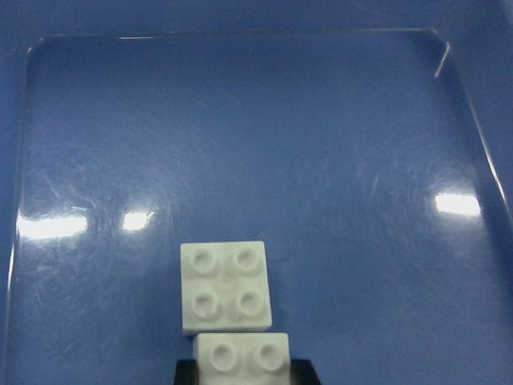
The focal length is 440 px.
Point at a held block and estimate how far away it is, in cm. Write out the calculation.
Position in the image: (244, 382)
Endpoints: (199, 384), (290, 380)
Apparent span = √((290 − 199)² + (384 − 380)²) = 91 px
Actual span ≈ 3.0 cm
Depth = focal length × actual span ÷ apparent span = 440 × 3.0 ÷ 91 = 14.5 cm
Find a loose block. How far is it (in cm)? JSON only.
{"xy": [226, 298], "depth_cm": 15.8}
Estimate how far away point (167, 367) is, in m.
0.17
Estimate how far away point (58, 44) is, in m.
0.22
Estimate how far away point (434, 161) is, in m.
0.21
